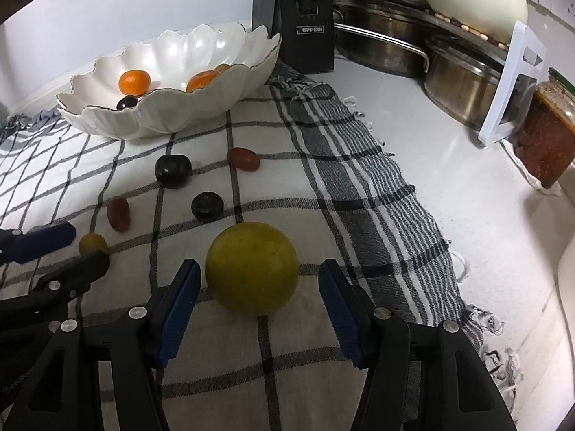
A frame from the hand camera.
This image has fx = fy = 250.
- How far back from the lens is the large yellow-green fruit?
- Somewhere near 4.2 in.
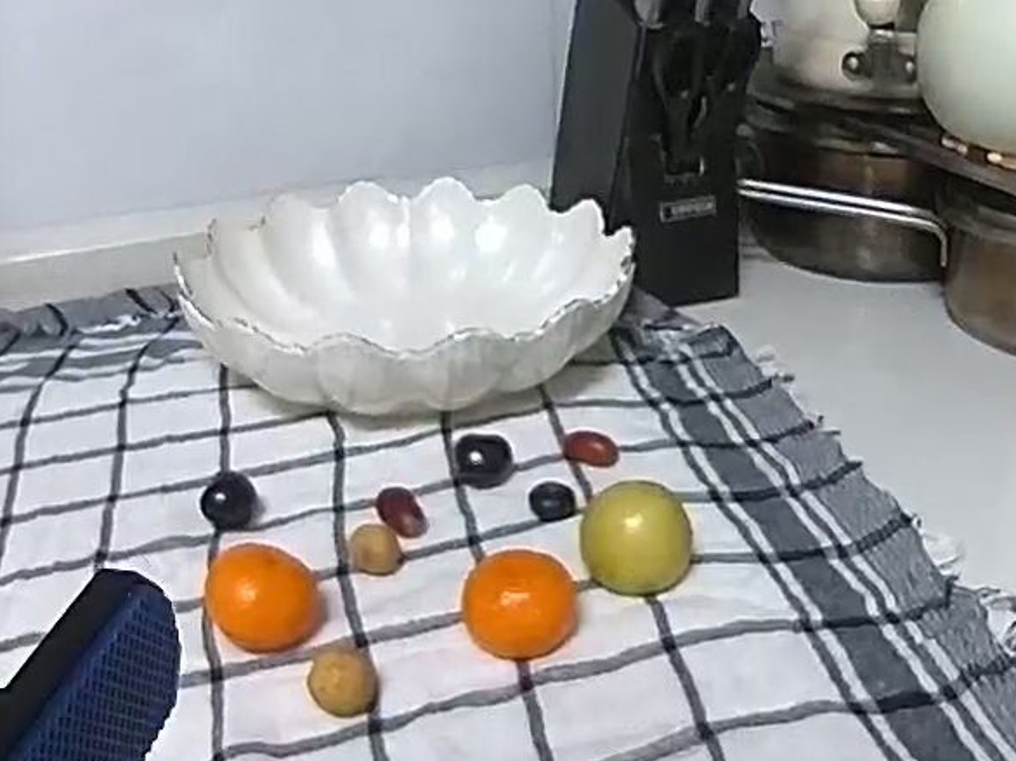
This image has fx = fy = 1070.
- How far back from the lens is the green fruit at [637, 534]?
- Somewhere near 16.9 in.
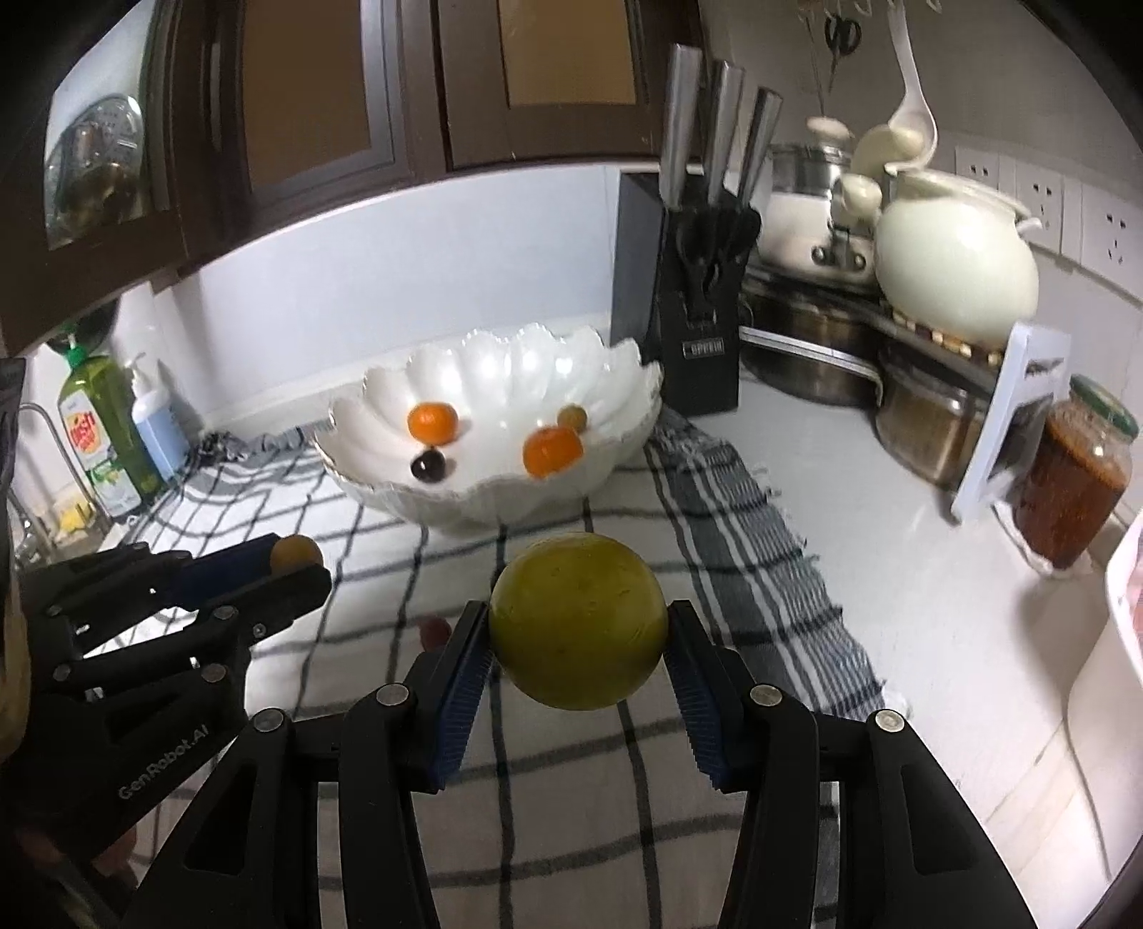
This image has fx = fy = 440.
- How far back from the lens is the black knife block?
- Somewhere near 13.7 in.
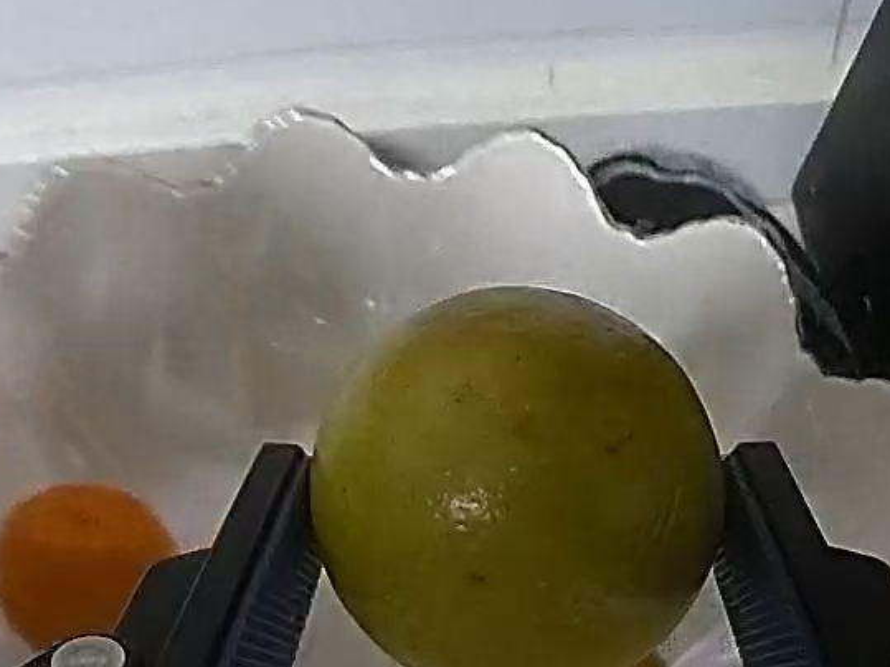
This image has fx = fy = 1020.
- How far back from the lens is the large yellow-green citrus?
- Somewhere near 3.8 in.
